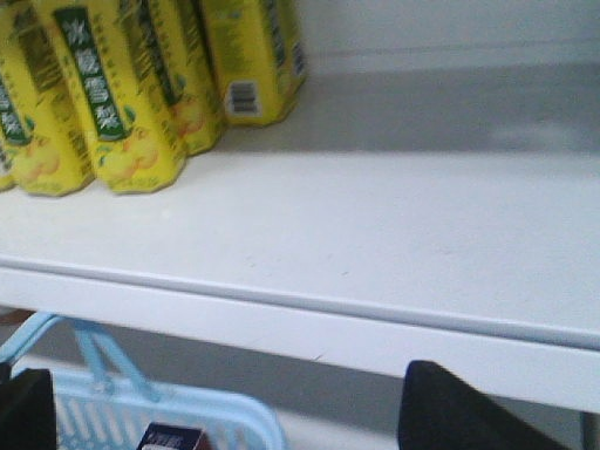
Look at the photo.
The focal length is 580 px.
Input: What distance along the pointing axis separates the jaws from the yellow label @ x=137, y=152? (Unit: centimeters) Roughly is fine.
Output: 31 centimeters ahead.
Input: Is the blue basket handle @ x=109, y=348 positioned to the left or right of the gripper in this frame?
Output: Left, no doubt.
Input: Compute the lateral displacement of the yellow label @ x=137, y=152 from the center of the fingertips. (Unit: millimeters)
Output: For the yellow label @ x=137, y=152: 59 millimeters left.
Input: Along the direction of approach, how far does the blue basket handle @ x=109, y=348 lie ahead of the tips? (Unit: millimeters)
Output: About 272 millimeters along the axis.
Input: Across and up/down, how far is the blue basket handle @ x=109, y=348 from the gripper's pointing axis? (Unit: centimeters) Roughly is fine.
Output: It's 8 centimeters left and 14 centimeters down.
